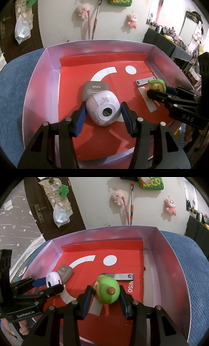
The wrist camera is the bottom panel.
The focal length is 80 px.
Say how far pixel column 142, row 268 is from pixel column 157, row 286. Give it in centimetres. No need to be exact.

Around 5cm.

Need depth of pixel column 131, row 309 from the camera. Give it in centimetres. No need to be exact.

Maybe 7cm.

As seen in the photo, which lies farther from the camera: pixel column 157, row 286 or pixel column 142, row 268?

Pixel column 142, row 268 is further.

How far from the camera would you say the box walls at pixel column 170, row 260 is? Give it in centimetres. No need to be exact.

Somewhere near 9cm.

